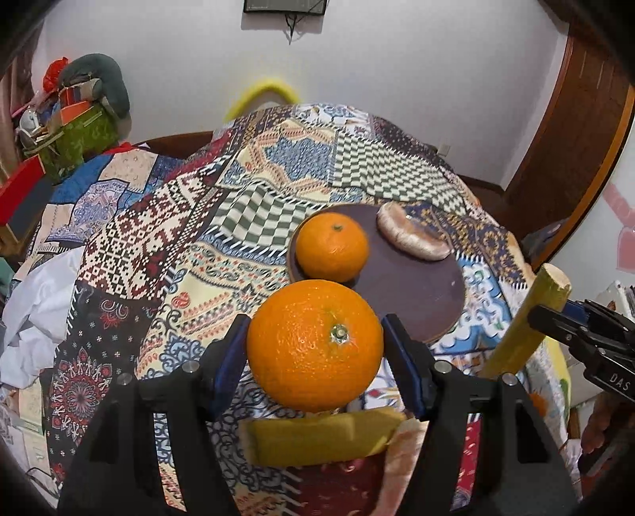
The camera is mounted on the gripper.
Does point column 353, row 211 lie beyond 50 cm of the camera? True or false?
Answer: false
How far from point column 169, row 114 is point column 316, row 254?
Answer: 148.7 cm
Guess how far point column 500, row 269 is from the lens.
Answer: 29.3 cm
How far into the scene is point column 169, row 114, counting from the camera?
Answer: 106.5 cm
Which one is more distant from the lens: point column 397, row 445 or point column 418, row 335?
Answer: point column 418, row 335
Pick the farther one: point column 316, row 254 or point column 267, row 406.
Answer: point column 316, row 254
